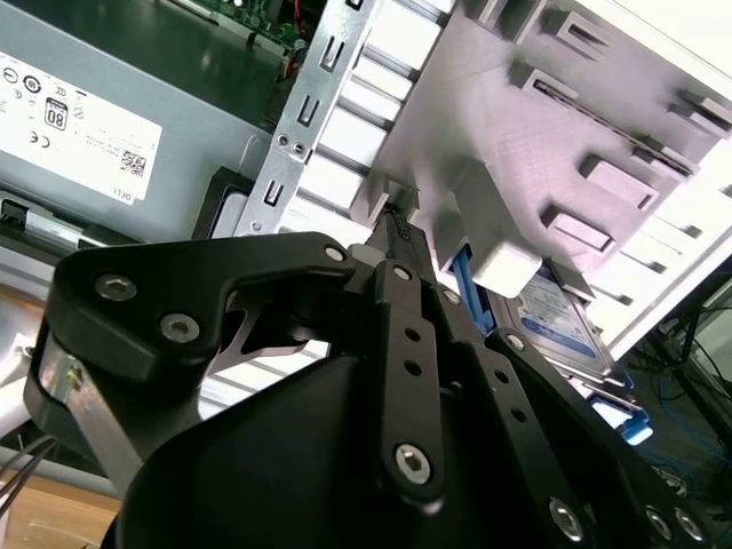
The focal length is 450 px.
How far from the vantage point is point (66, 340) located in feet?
0.237

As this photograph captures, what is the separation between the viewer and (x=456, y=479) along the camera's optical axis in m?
0.074

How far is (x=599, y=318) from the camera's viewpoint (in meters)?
0.426

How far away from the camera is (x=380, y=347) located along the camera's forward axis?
0.285 feet

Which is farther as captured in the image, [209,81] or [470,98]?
[470,98]

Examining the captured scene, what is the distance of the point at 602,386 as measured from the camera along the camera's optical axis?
26.8cm

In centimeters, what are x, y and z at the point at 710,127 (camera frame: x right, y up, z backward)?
(23.3, 9.7, -30.1)

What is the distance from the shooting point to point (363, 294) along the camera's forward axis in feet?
0.373

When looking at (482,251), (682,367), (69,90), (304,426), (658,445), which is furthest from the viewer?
(658,445)

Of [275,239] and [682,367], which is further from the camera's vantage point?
[682,367]

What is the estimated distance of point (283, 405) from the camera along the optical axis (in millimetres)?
72

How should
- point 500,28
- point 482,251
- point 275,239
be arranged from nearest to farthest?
point 275,239
point 482,251
point 500,28

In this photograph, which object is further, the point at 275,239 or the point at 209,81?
the point at 209,81

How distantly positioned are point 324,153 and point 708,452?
2084 millimetres

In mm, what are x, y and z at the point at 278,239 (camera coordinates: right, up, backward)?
(-21, 8, -109)

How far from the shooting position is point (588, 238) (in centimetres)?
36.4

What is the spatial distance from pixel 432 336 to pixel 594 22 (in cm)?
29.4

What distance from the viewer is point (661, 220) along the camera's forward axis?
1.215ft

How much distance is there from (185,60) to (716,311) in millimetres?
1494

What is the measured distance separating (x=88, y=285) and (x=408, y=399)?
0.055 m

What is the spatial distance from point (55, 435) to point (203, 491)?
48 mm

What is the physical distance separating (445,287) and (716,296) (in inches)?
51.30

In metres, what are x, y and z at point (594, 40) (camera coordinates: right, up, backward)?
(0.144, 0.145, -0.282)
